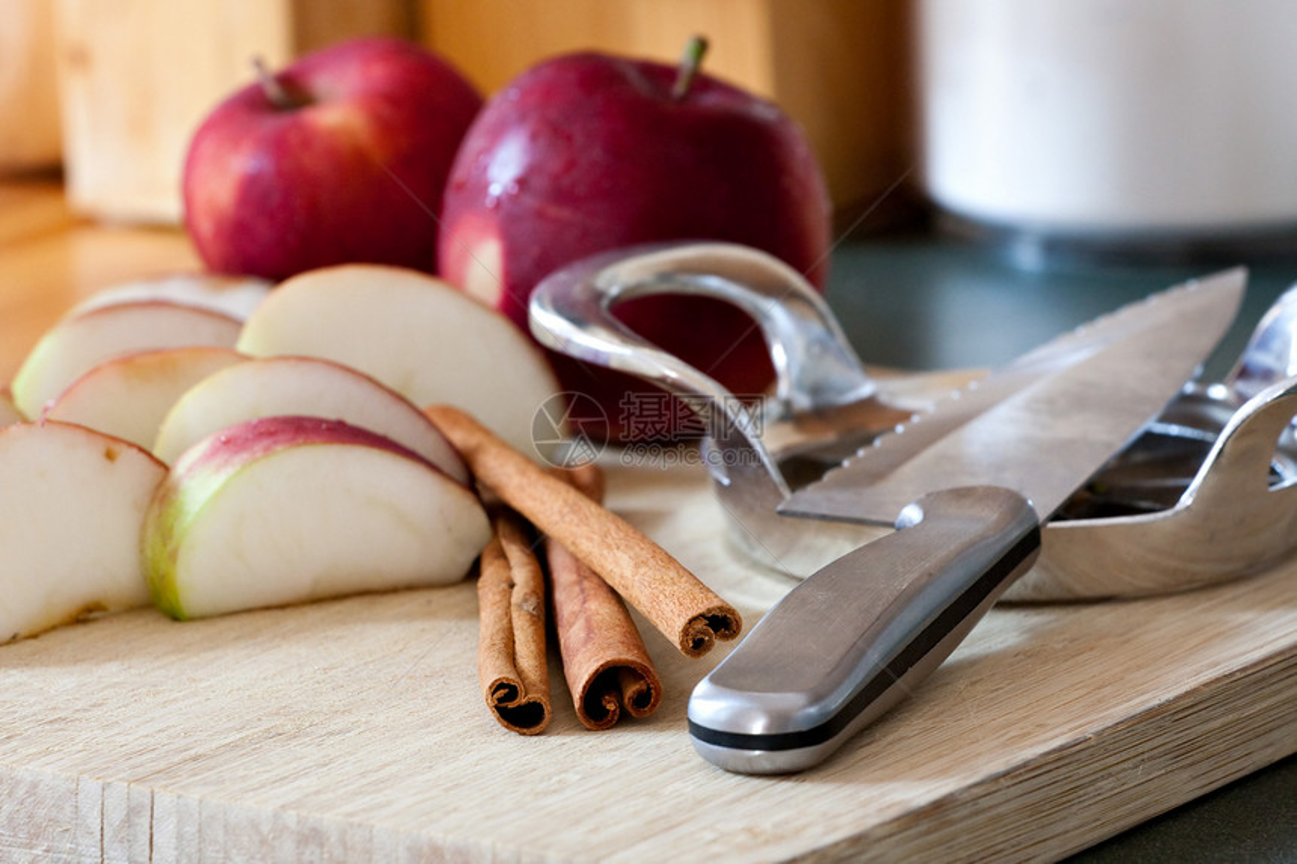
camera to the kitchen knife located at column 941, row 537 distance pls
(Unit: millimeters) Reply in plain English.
Measured from the camera, the kitchen knife located at column 941, row 537 is 380 millimeters away.
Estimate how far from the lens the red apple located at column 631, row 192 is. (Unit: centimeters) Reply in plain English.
Relative to the camera, the red apple located at column 631, row 192 sits at a depth of 54.1 centimeters.
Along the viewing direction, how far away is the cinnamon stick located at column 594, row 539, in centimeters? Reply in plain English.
The camera is separated from the cinnamon stick located at column 594, row 539 by 43.3 centimeters.
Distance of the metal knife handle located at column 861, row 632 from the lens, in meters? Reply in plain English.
The z-distance from the camera to the metal knife handle located at column 861, row 632 is 0.355 meters.
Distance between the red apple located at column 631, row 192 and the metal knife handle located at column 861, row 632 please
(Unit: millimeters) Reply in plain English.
The segment joining the red apple located at column 631, row 192 and the metal knife handle located at column 861, row 632 has a length of 209 millimeters.
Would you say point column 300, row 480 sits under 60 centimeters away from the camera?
yes
